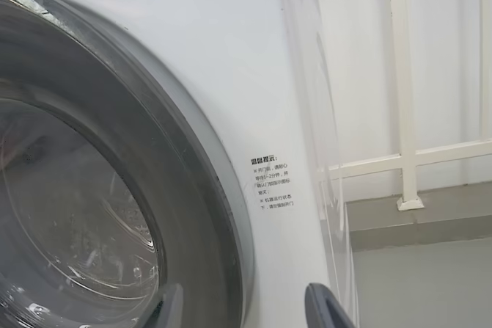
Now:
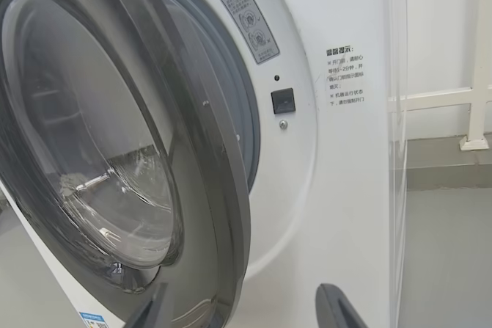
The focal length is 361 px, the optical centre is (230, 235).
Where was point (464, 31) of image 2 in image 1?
[388, 105]
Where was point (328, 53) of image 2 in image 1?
[253, 162]
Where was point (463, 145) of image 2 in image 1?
[400, 205]
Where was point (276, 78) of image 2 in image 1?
hidden
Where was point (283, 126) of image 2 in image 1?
hidden
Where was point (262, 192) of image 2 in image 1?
hidden
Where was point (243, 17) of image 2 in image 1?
hidden
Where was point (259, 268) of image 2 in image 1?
out of view
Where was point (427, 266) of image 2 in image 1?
out of view
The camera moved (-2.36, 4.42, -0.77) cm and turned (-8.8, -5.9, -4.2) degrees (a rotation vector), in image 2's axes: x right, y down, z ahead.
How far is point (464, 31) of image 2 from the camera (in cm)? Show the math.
Same point in image 1: (388, 105)
Lens distortion: too large to triangulate
Depth by eye ~ 84.2 cm
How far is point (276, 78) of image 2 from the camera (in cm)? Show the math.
Same point in image 1: hidden, so can't triangulate
Depth by eye ~ 32.4 cm
